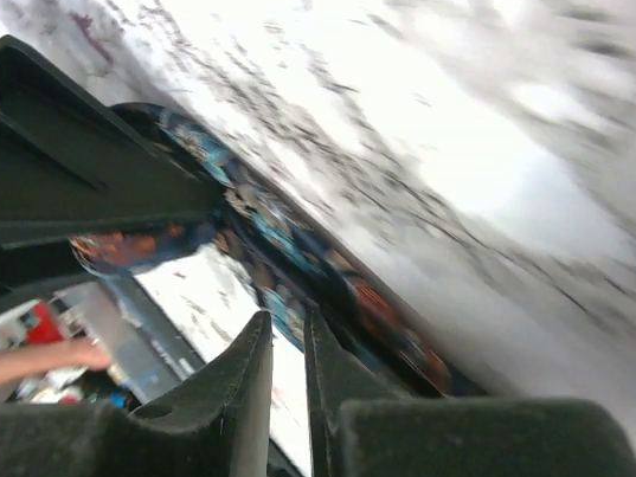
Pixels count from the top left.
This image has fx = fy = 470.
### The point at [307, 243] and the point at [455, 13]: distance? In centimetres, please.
The distance from the point at [307, 243] to the point at [455, 13] is 8.2 cm.

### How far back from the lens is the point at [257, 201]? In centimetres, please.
Looking through the camera, the point at [257, 201] is about 15.4 cm away.

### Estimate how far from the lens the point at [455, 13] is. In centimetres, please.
From the viewpoint of this photo, the point at [455, 13] is 8.1 cm away.

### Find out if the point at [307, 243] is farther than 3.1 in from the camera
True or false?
True.

